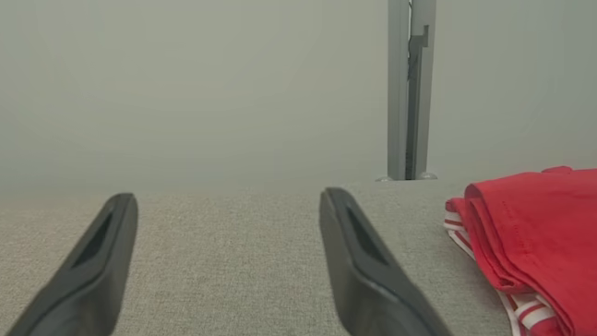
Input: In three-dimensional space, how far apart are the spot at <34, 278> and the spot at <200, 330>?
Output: It comes to 190 mm.
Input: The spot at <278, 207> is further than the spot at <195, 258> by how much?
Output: Looks like 89 mm.
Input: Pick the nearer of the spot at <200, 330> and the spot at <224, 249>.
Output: The spot at <200, 330>, by the look of it.
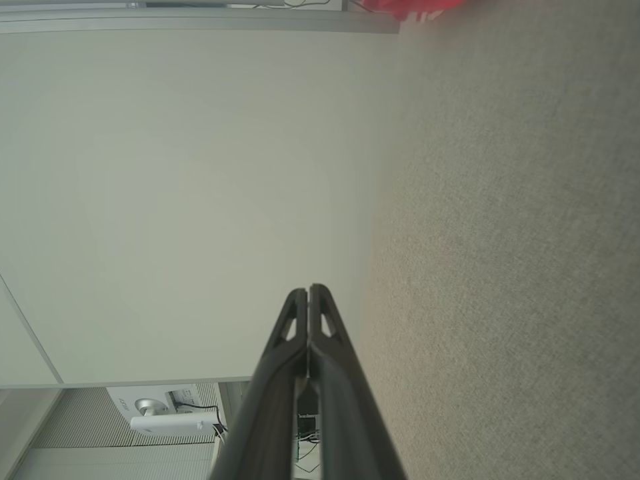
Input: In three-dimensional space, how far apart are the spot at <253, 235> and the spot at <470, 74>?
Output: It comes to 501 mm.
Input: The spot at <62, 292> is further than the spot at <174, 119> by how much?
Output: Looks like 165 mm.
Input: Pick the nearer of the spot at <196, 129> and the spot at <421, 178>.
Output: The spot at <421, 178>, by the look of it.
